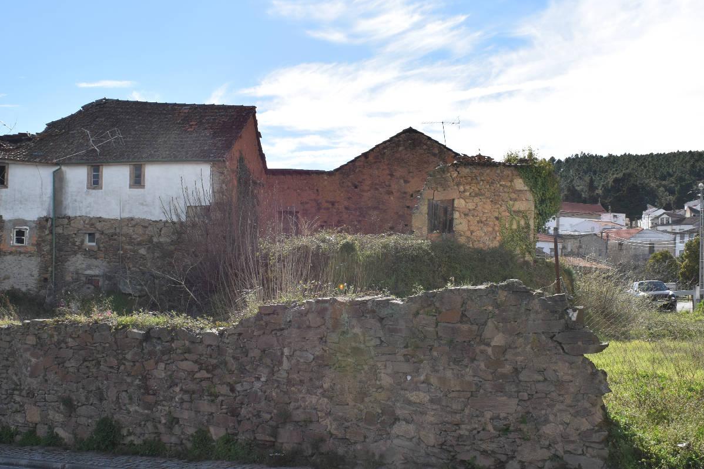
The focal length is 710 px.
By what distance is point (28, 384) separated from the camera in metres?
12.5

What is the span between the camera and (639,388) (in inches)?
429

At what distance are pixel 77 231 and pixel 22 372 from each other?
1517cm

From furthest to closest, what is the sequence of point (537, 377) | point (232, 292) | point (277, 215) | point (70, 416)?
point (277, 215), point (232, 292), point (70, 416), point (537, 377)

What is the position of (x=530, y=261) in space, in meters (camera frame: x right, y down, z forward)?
(5.06, 0.77, 20.29)

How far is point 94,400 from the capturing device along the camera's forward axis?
11665 mm

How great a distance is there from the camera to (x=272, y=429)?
1006 cm

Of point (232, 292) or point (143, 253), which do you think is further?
point (143, 253)

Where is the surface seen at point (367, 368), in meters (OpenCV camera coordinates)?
(0.20, 1.75, 9.32)

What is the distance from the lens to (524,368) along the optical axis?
8385mm

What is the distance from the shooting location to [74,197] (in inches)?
1059

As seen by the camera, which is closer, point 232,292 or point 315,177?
point 232,292

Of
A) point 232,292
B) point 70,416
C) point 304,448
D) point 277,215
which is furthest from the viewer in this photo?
point 277,215

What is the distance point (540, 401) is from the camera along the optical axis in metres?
8.31

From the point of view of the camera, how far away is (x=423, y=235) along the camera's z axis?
20387 millimetres

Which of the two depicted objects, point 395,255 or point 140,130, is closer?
point 395,255

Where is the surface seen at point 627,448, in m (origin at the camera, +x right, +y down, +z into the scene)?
(3.12, 2.42, 8.13)

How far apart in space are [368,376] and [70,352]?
5.60m

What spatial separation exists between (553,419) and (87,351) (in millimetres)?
7566

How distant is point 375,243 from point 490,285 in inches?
374

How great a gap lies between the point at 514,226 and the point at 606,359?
21.4ft

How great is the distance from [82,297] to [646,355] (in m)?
19.7

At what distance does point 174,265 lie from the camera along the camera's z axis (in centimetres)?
2383
